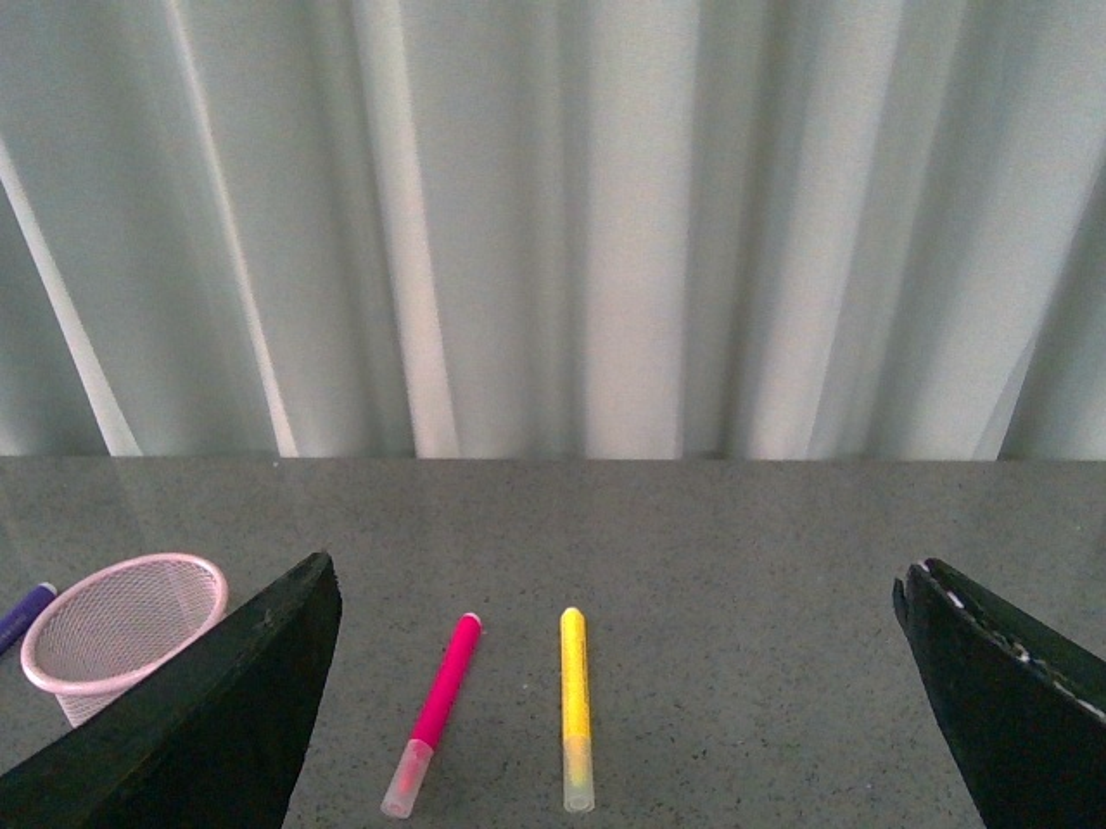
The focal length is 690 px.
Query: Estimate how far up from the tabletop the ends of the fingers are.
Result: The drop is 10.8 inches.
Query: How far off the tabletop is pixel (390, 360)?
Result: Its height is 3.3 inches.
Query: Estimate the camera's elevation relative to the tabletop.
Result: It's 13.5 inches up.
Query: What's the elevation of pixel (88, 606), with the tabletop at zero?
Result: Its height is 3.4 inches.
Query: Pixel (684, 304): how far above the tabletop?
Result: Its height is 6.1 inches.
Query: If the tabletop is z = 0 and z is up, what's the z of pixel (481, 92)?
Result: It's 12.4 inches up.
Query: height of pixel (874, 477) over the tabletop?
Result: It's 0.0 inches up.
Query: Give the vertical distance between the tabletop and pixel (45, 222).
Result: Its height is 9.1 inches.
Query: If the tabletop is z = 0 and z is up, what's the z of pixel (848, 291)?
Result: Its height is 6.4 inches.
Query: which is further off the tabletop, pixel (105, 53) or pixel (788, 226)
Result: Pixel (105, 53) is higher.
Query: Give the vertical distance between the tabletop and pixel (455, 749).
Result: It's 0.0 inches up.
